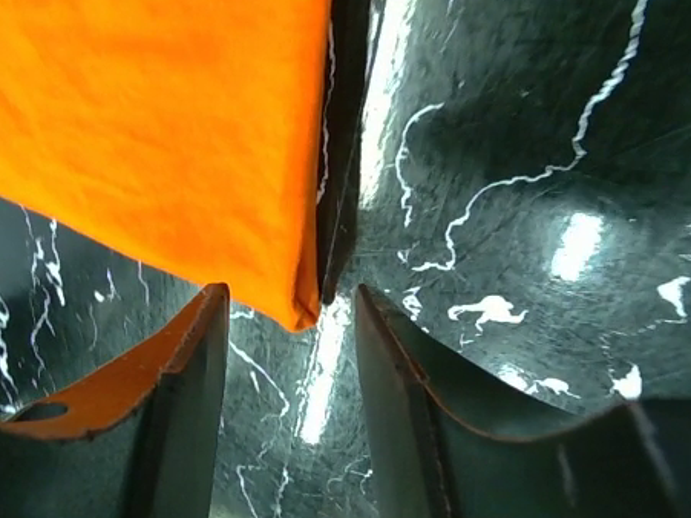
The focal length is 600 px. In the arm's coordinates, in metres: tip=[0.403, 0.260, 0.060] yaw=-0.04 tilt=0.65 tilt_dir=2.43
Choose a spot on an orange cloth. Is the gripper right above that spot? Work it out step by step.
Orange cloth: pixel (101, 11)
Spot straight below the gripper: (372, 215)
Offset right in the image: about -0.088 m
Offset up in the image: about 0.057 m
Image right, in the arm's axes = (cos(yaw), sin(yaw)) = (cos(-0.04), sin(-0.04)) = (0.999, -0.040)
Image up, in the arm's axes = (-sin(yaw), cos(yaw)) = (0.040, 0.999)
Move = offset right * image right + offset up * image up = -0.088 * (0.999, -0.040) + 0.057 * (0.040, 0.999) = (-0.086, 0.060) m
Target = tip + move = (0.403, 0.260) + (-0.086, 0.060) = (0.317, 0.320) m
Length of the move = sqrt((-0.086)^2 + 0.060^2) = 0.105 m
Lined up (within 0.02 m)? 0.105 >= 0.02, so no
